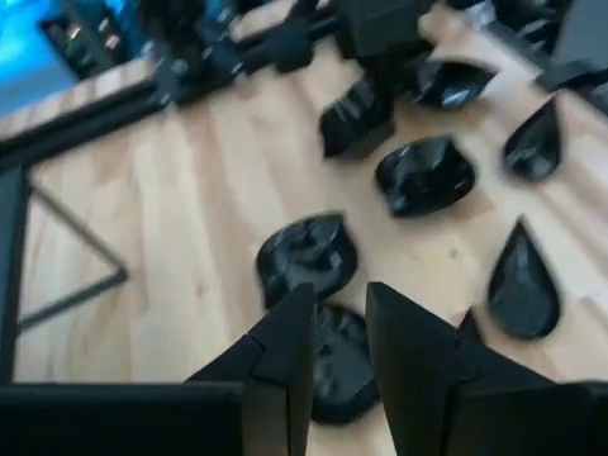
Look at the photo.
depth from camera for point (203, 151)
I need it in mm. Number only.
516
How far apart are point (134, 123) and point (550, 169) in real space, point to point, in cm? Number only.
53.0
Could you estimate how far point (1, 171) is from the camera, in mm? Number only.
592
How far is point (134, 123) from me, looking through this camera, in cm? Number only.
59.6
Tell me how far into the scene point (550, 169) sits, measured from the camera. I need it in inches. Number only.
14.4
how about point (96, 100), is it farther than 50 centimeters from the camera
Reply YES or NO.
YES
